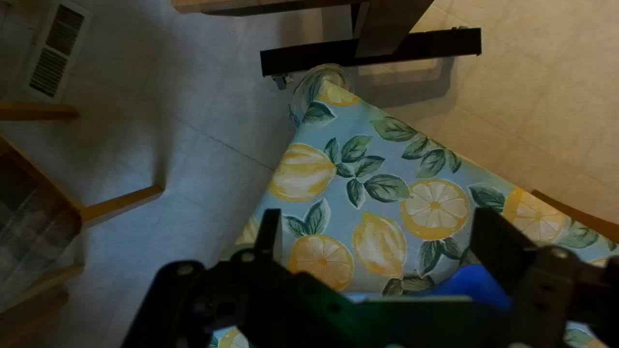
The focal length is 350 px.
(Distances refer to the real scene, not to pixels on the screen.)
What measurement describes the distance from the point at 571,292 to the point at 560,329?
19 millimetres

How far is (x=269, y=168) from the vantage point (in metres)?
1.16

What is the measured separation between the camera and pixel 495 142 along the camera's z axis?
112.3cm

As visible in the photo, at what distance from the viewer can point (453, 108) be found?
1.12 m

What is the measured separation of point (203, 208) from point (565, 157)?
1.18 m

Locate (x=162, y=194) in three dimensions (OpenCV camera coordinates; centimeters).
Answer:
(-50.1, 6.2, 119.6)

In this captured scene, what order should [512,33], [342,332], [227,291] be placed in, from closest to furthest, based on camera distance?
1. [342,332]
2. [227,291]
3. [512,33]

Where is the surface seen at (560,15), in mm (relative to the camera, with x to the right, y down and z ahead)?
(742, -479, 1056)

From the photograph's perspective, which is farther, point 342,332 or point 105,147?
point 105,147

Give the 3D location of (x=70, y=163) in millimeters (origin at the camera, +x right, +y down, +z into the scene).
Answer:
(-813, -44, 1199)

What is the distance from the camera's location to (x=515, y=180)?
44.84 inches

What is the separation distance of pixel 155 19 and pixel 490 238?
1233 millimetres

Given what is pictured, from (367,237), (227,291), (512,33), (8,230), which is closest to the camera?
(227,291)

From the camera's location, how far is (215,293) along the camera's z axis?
0.11 m

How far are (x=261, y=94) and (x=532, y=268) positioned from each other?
1.09 m

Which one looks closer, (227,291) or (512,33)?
(227,291)

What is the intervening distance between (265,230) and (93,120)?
126.8 centimetres

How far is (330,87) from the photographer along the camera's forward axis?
1.340 feet

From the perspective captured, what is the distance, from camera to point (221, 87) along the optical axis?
1.13m

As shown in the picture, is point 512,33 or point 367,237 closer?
point 367,237

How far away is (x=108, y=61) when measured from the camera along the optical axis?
1.14m

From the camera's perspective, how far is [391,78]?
111.4 cm

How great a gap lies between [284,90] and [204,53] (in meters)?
0.28
